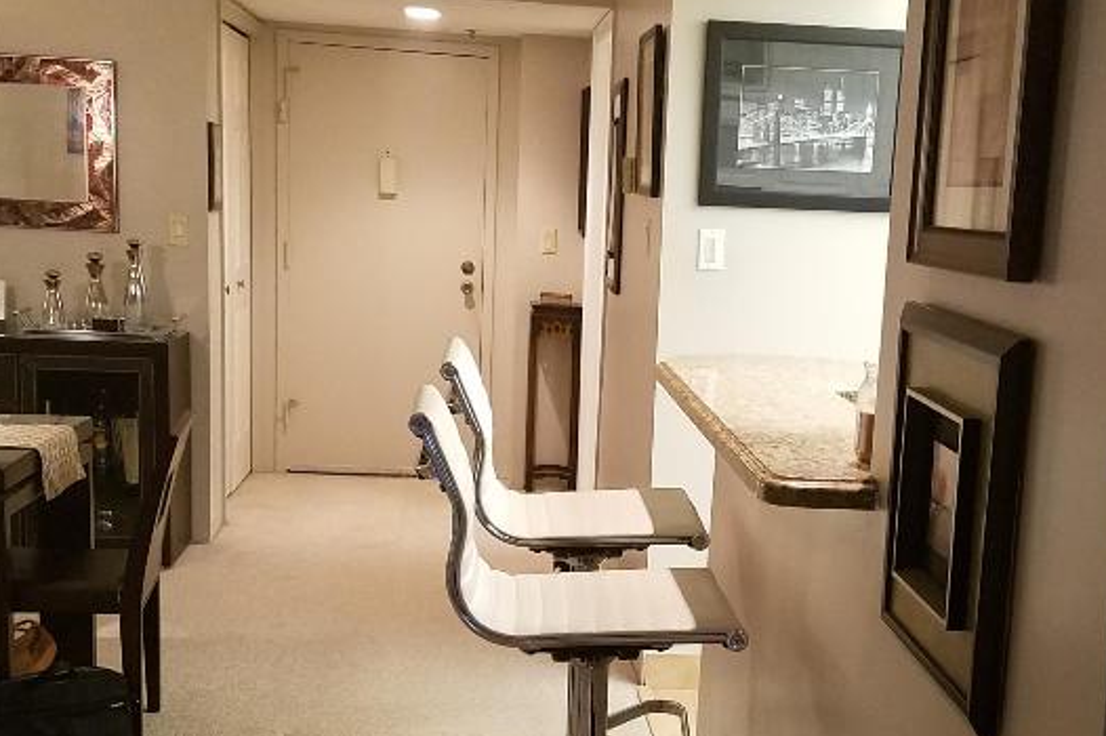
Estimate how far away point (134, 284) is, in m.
5.878
